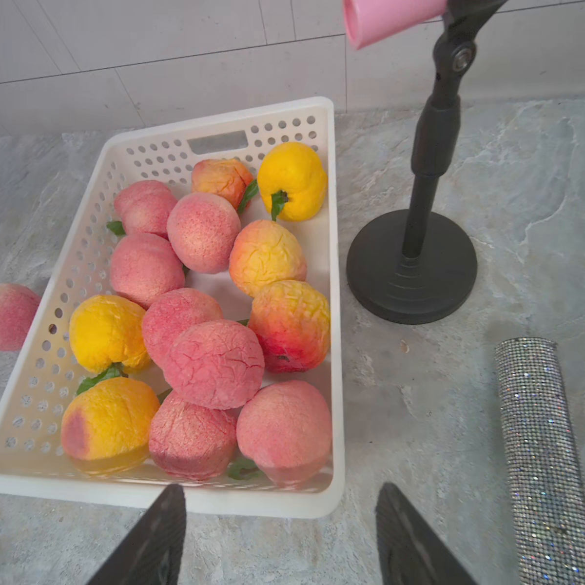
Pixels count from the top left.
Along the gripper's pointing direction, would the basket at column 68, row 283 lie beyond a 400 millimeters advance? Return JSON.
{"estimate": false}
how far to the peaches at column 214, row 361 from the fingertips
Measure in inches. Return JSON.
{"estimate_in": 4.7}
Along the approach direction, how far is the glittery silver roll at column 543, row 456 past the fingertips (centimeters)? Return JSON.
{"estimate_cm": 8.1}
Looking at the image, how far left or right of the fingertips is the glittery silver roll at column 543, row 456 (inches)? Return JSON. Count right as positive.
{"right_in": 6.3}
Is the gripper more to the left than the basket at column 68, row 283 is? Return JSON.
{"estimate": false}
